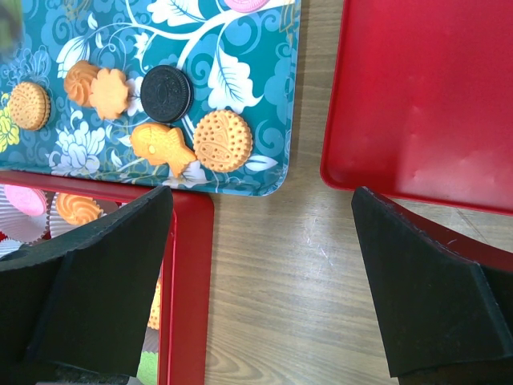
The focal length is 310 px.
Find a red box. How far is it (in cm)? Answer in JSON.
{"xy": [187, 258], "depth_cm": 23.2}
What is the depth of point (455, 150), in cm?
20.1
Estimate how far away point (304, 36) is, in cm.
22.6
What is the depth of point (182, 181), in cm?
25.9
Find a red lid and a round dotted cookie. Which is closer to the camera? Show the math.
Red lid: pixel (419, 128), depth ≈ 20.6 cm
Round dotted cookie: pixel (29, 102), depth ≈ 30.7 cm
Depths: 20.6 < 30.7
Answer: red lid
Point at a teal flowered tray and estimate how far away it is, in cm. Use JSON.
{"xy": [237, 58], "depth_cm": 24.1}
